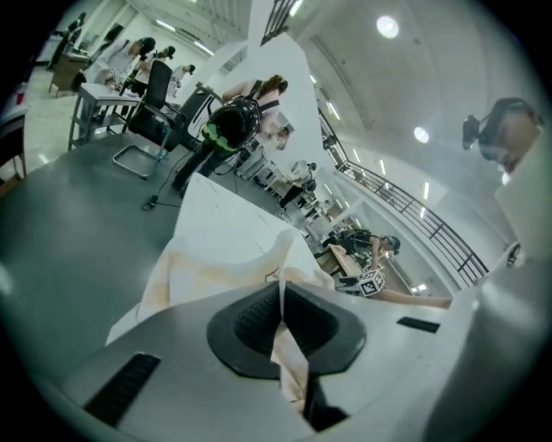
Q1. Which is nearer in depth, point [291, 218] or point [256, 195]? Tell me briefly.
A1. Weighing point [291, 218] against point [256, 195] for camera distance, the nearer is point [256, 195].

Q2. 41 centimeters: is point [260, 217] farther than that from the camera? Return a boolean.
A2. true

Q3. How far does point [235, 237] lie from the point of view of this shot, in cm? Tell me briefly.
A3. The depth of point [235, 237] is 35 centimeters.

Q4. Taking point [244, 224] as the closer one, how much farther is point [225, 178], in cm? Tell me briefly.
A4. From the viewpoint, point [225, 178] is farther than point [244, 224] by approximately 190 centimeters.

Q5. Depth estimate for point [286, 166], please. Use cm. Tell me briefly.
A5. Point [286, 166] sits 391 centimeters from the camera.

